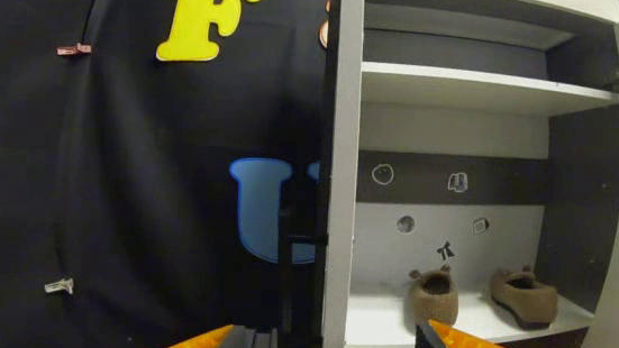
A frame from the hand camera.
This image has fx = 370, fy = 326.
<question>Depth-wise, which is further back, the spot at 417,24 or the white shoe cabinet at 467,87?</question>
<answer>the spot at 417,24</answer>
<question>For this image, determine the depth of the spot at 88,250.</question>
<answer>86.3 cm</answer>
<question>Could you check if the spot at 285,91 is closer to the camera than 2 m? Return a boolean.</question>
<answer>true</answer>
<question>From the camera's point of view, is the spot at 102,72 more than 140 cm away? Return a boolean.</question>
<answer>false</answer>
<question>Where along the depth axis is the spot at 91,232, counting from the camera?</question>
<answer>87.1 cm</answer>
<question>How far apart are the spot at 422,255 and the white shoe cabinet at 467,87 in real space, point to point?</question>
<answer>43.1 cm</answer>
